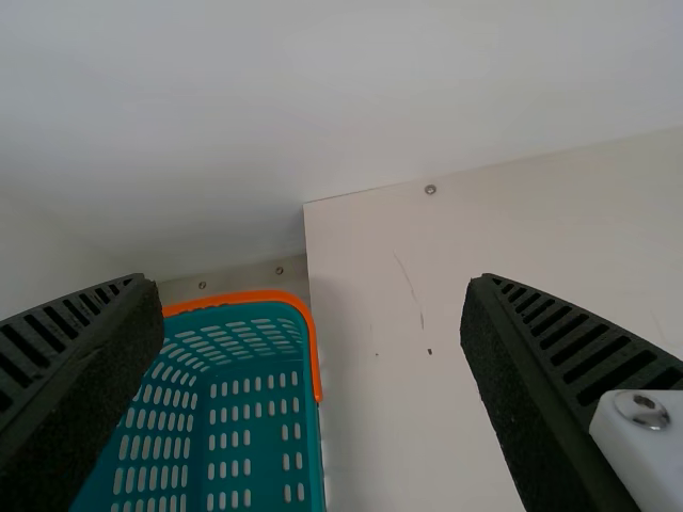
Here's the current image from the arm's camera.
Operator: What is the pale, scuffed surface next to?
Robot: It is next to a basket.
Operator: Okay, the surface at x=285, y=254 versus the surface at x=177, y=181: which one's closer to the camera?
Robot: surface at x=177, y=181
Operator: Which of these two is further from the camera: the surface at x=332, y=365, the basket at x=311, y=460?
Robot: surface at x=332, y=365
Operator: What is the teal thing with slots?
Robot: A plastic basket
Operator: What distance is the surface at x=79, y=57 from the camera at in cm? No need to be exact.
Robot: 37
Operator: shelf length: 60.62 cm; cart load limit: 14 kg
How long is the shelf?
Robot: 60.62 cm
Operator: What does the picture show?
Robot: Between two dark gripper fingers, an empty-looking teal basket with an orange rim stands beside a pale, scuffed surface near a white wall.
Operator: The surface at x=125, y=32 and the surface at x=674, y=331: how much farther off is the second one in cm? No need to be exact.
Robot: 7
